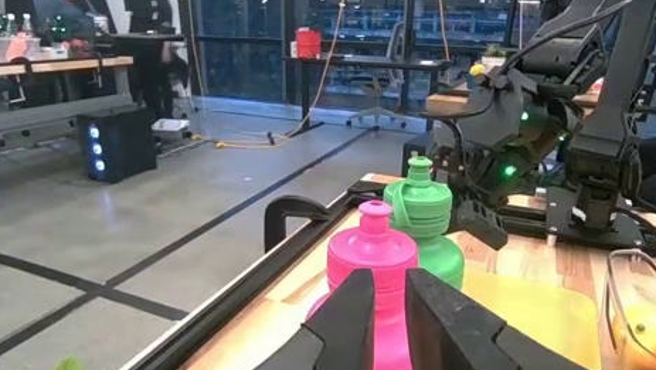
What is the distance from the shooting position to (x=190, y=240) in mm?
2610

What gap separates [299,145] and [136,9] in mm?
1804

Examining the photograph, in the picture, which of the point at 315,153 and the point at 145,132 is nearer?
the point at 145,132

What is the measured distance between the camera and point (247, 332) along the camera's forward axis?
0.45m

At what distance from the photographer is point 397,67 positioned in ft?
14.49

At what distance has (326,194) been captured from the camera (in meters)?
3.26

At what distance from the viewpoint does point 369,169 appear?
12.459 feet

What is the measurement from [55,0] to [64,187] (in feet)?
4.60

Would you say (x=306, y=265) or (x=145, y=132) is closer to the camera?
(x=306, y=265)

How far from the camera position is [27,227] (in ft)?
9.11

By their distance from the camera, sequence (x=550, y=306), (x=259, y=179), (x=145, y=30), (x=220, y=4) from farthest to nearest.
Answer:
(x=220, y=4)
(x=145, y=30)
(x=259, y=179)
(x=550, y=306)

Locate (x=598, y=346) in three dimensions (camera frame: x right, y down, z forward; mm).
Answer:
(209, 125, 337)

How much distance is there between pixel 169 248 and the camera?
2514 mm

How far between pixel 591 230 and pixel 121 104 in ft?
12.20

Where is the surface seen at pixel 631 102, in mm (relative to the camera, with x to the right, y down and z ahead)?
(393, -107, 577)

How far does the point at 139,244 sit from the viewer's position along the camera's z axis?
257.3cm

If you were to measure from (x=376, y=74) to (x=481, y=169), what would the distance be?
4.48m

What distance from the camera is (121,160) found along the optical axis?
3560mm

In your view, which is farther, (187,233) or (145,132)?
(145,132)

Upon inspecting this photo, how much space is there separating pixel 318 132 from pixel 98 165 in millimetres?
2251

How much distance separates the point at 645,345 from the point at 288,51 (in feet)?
16.75

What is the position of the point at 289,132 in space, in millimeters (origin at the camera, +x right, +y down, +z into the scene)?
(-399, -552, 4944)

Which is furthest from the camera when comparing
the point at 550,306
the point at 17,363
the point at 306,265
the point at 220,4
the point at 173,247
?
the point at 220,4
